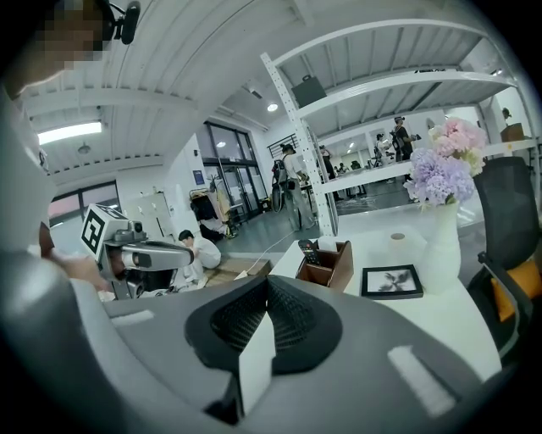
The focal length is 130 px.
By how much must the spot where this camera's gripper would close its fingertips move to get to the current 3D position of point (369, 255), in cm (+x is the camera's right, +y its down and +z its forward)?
(36.7, 10.1, 26.5)

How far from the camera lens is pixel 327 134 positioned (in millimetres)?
997

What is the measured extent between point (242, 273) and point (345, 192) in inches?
142.70

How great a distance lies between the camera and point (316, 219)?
7.836 ft

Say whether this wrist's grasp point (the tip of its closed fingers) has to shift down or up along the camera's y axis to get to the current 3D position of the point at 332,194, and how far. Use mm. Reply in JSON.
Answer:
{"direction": "up", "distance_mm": 219}

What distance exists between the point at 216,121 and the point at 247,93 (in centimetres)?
159.1

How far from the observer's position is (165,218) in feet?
7.336

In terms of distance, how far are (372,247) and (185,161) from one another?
163.18 inches

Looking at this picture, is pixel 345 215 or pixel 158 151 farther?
pixel 158 151

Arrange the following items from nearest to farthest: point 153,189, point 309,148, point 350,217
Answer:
1. point 309,148
2. point 350,217
3. point 153,189

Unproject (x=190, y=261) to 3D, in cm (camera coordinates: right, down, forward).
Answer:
(-11.6, 7.4, 16.8)

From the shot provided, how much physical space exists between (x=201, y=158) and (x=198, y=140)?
721 millimetres

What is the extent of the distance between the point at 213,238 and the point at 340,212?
3.189m

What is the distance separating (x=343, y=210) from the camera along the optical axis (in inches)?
99.55

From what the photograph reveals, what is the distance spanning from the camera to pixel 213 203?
10.633 ft

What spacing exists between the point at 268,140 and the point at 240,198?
11.723 feet

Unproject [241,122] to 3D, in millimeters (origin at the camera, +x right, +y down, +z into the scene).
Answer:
(-1163, -4007, 5007)

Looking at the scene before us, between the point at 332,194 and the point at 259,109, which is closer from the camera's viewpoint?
the point at 332,194

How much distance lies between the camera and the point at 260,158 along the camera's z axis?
5.748 metres

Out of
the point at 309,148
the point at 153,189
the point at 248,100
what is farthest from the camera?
the point at 248,100

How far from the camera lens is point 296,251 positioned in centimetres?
61.4

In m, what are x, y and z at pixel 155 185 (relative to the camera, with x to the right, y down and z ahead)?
(-2.608, -0.623, 2.385)

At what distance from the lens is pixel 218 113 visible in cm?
400.0

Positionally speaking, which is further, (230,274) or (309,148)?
(230,274)

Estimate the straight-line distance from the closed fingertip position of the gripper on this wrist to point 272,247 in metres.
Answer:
1.937

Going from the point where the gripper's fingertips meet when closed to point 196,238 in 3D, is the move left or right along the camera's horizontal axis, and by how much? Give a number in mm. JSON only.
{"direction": "left", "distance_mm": 1134}

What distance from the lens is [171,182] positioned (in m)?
2.717
